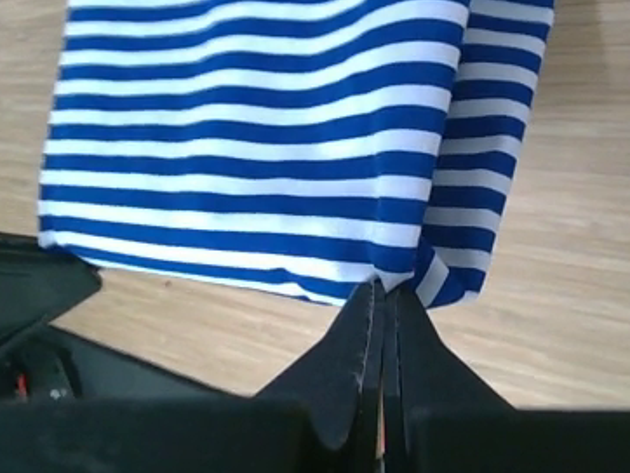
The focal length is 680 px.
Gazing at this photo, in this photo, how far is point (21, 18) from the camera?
376 mm

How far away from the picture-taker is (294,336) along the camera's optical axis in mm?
338

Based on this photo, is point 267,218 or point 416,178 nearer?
point 416,178

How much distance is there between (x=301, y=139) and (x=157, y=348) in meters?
0.292

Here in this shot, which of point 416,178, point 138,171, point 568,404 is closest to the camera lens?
point 416,178

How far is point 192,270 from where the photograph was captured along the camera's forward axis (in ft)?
0.631

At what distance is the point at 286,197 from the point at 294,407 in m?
0.133

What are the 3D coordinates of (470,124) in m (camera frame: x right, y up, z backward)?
(0.039, 0.028, -0.165)

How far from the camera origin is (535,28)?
0.165 metres

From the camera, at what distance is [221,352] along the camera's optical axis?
1.271 feet

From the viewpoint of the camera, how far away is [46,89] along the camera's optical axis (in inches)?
15.41

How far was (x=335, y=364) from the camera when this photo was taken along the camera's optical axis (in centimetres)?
9.3

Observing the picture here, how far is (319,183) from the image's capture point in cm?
16.7

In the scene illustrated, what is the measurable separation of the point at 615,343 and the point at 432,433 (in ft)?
0.669

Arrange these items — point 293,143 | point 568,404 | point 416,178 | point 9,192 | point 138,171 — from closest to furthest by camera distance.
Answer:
1. point 416,178
2. point 293,143
3. point 138,171
4. point 568,404
5. point 9,192

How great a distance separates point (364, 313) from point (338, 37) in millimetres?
83

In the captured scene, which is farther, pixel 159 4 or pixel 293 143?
pixel 159 4

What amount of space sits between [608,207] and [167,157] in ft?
0.436

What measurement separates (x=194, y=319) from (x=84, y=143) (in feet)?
0.624

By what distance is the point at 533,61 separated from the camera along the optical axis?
165 millimetres

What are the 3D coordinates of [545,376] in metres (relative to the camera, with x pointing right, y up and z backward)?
(0.085, -0.052, -0.246)

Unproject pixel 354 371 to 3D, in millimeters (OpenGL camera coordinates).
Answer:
(5, -18, -91)

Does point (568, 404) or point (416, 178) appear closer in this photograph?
point (416, 178)
